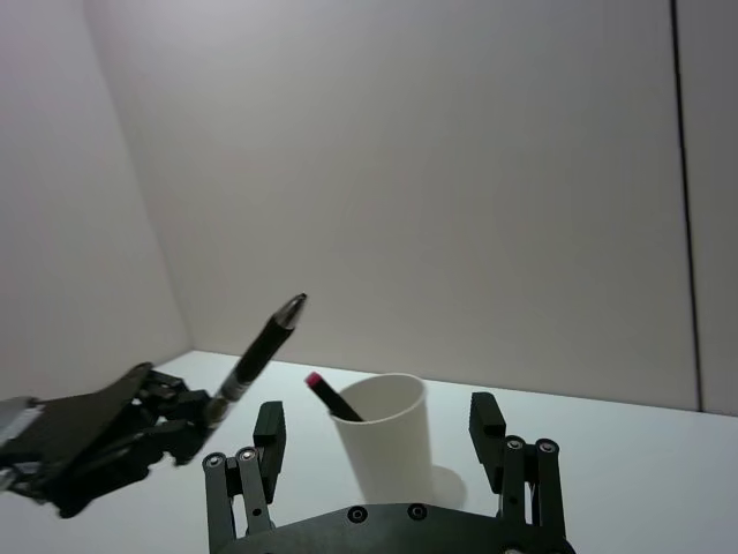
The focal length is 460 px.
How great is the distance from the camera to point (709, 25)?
360mm

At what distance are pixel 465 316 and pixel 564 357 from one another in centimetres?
12.9

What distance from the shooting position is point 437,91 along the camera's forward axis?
52.0 centimetres

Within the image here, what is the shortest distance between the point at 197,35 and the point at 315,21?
23.4cm

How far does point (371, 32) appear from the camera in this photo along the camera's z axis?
0.54 meters

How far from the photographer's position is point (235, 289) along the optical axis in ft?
2.79

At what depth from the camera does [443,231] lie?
575 mm

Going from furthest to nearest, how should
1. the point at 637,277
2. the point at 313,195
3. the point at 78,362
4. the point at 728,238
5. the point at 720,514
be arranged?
1. the point at 78,362
2. the point at 313,195
3. the point at 637,277
4. the point at 728,238
5. the point at 720,514

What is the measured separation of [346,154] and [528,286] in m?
0.30

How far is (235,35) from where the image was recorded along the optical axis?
653 mm

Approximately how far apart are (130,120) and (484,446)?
94.0 cm

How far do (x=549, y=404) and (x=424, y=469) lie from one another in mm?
221

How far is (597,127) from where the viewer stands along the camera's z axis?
43.3 cm

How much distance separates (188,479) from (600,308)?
20.06 inches

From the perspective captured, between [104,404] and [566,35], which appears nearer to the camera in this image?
[104,404]

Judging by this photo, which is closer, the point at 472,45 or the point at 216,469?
the point at 216,469

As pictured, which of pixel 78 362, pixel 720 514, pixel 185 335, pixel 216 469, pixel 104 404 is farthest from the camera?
pixel 185 335

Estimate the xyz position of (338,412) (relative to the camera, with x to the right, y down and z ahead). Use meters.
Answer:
(-0.023, 0.112, 0.377)

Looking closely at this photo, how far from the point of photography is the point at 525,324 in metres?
0.54

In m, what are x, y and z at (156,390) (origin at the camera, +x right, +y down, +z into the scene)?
(-0.117, 0.063, 0.251)

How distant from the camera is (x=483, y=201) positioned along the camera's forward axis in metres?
0.53

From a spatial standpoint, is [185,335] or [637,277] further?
[185,335]

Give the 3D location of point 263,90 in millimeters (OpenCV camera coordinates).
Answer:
(-150, -272, 659)
